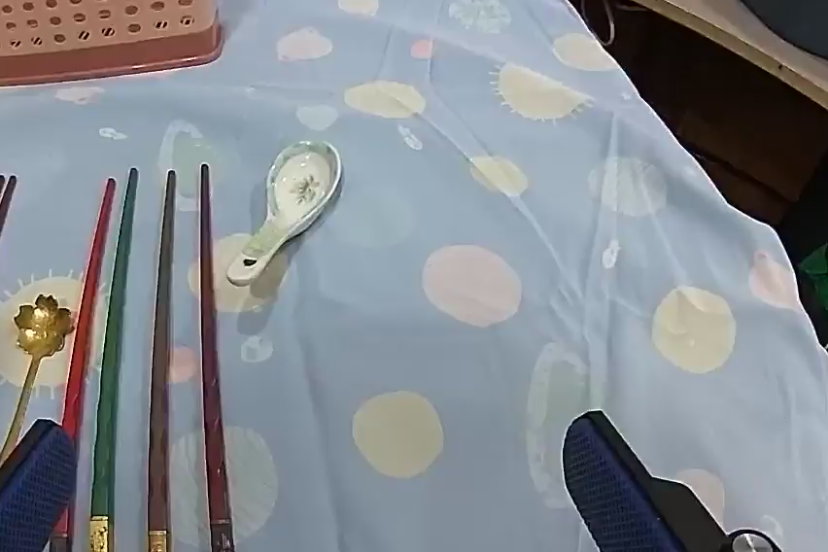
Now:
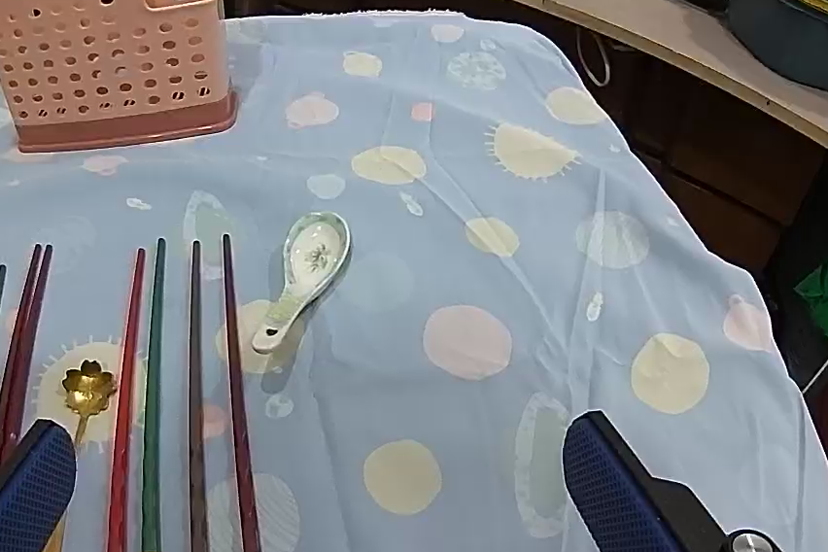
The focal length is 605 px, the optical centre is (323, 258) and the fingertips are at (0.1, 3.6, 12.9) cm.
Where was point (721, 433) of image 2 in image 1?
[751, 398]
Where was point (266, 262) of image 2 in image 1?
[248, 195]
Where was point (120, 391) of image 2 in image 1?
[77, 329]
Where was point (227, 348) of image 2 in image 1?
[200, 284]
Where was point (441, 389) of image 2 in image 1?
[444, 335]
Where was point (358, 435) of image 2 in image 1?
[347, 385]
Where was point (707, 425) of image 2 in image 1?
[736, 388]
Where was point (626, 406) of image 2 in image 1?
[649, 363]
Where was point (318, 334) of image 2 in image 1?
[304, 271]
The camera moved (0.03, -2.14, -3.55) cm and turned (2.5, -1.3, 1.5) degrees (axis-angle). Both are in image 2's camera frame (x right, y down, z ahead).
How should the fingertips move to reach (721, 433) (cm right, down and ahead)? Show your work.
Same point in image 1: (751, 398)
Lens distortion: too large to triangulate
Estimated depth: about 24.7 cm
Right of the camera: about 20.1 cm
Down from the camera: about 8.9 cm
Offset = (right, down, depth) - fingertips = (20.1, 8.9, 24.7) - (0.1, 3.6, 12.9) = (20.0, 5.3, 11.8) cm
Between the fingers? no
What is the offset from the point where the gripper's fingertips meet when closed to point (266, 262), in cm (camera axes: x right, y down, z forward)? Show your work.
Same point in image 1: (248, 195)
Lens distortion: small
Corrected for the turn = (248, 195) rotated by (-2.5, 1.3, -1.5) degrees = (261, 223)
Parallax in y = 223 - 262 = -39 px
Pixels from centre = 223 - 258 = -35 px
Depth = (focal length * move down - pixels from centre * move ahead) / parallax = (605 * (-2.14) - (-35) * (-3.55)) / (-39) = (-1294.7 - 124.25) / (-39) = -1418.95 / (-39) = 36.4 cm
Right of the camera = (x - centre x) * depth / focal length = (266 - 323) * 36.4 / 605 = -3.4 cm
Down from the camera = (y - centre y) * depth / focal length = (262 - 258) * 36.4 / 605 = 0.2 cm
Offset = (right, down, depth) - fingertips = (-3.4, 0.2, 36.4) - (0.1, 3.6, 12.9) = (-3.5, -3.4, 23.5) cm
Between the fingers? no
